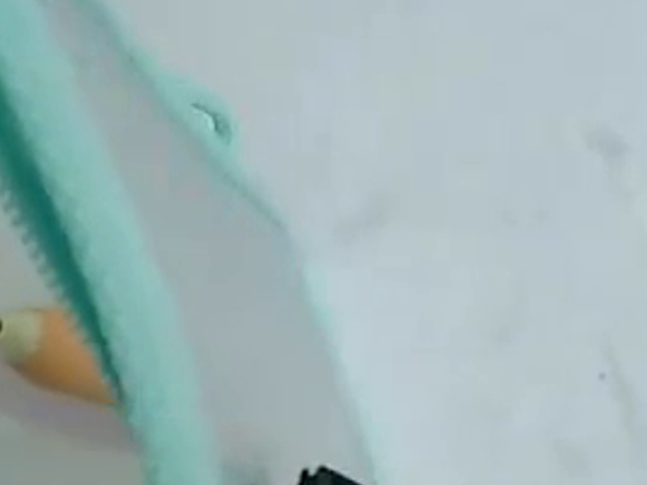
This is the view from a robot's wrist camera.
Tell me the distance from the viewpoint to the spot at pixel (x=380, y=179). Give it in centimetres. Roughly 30.5 centimetres.
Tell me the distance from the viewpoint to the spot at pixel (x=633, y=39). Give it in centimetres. Roughly 30.0 centimetres.
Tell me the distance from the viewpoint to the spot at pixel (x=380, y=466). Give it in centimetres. Roughly 28.8 centimetres.
